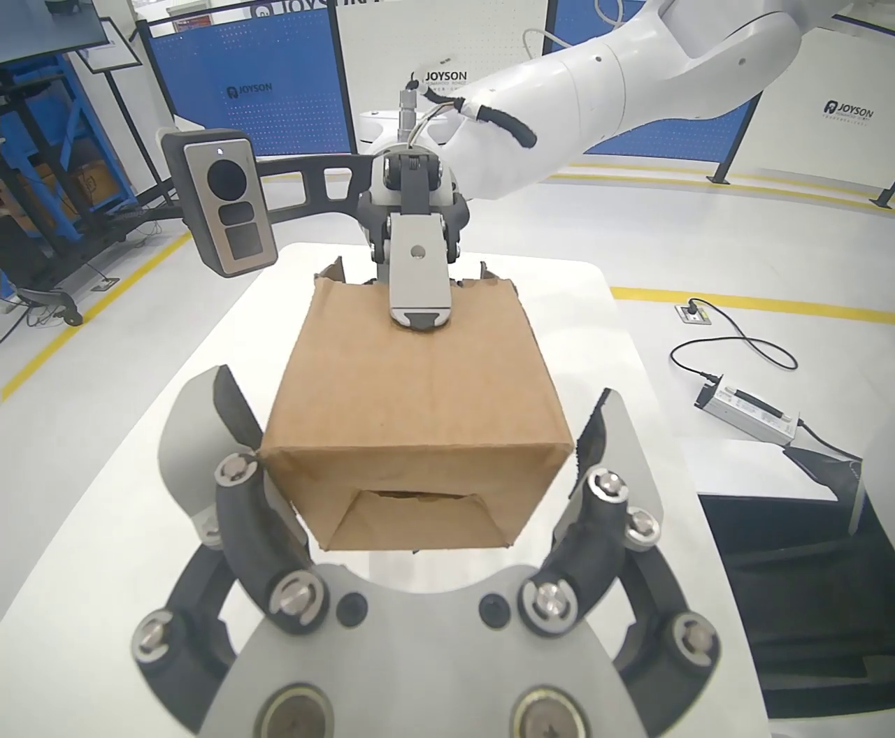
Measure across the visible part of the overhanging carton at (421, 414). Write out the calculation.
True size ≈ 7.9 cm
Edges: (276, 400), (569, 429)
Size in the image = sqrt((569 - 276)^2 + (429 - 400)^2) = 294 px
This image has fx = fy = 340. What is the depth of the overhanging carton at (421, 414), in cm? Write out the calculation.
Distance = focal length * true size / size in the image = 340 * 7.9 / 294 = 9.1 cm
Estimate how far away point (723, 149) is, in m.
2.37
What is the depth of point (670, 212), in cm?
207.5
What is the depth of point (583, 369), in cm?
42.5
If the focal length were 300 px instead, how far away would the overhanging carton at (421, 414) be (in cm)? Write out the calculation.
Distance = focal length * true size / size in the image = 300 * 7.9 / 294 = 8.1 cm
